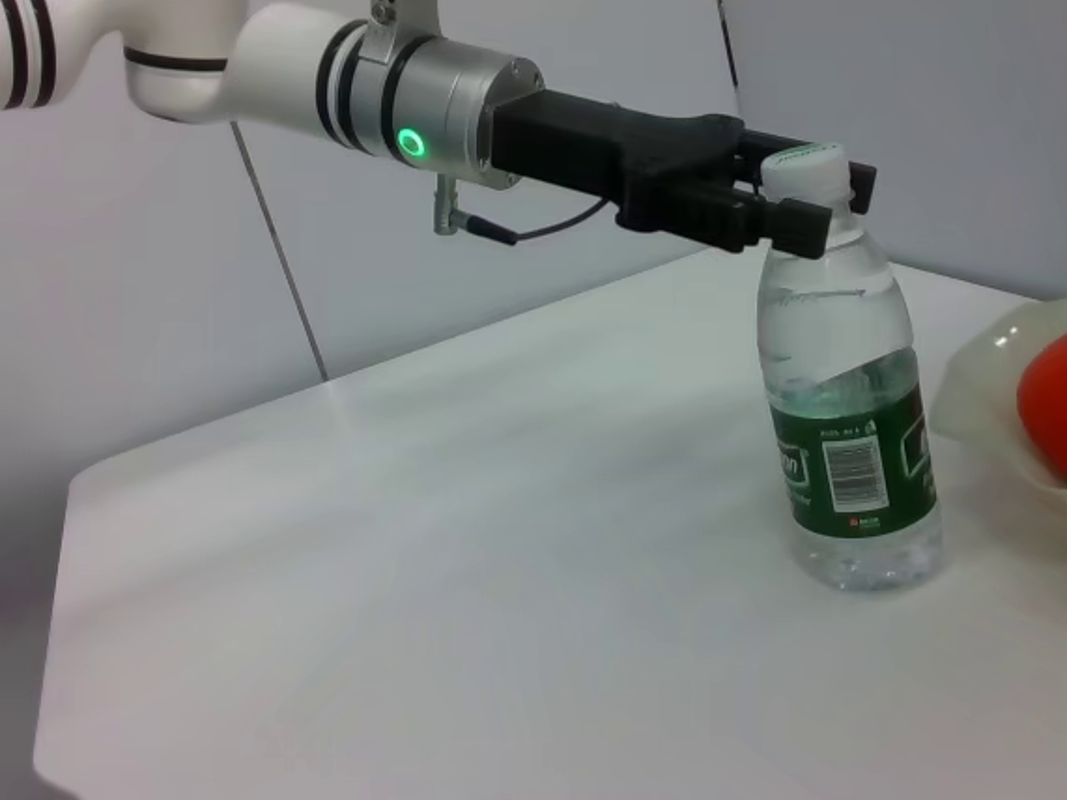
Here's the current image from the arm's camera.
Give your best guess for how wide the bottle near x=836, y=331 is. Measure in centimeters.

About 5.9 centimeters.

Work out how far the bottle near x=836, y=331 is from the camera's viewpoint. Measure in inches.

About 16.8 inches.

